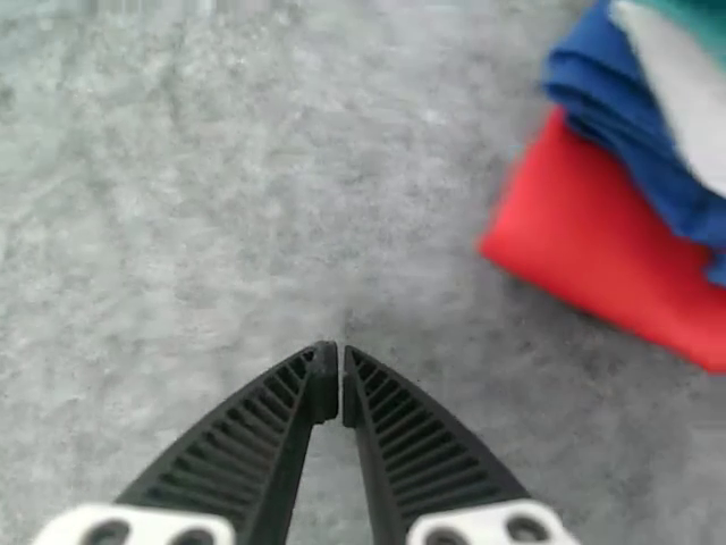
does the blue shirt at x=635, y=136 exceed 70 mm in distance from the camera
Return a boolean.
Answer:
True
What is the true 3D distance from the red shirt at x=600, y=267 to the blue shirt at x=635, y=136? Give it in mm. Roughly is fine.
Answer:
28 mm
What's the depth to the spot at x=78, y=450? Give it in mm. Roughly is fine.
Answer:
136 mm
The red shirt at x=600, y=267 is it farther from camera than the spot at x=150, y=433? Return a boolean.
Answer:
False
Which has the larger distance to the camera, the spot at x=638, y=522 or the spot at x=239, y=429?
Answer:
The spot at x=638, y=522
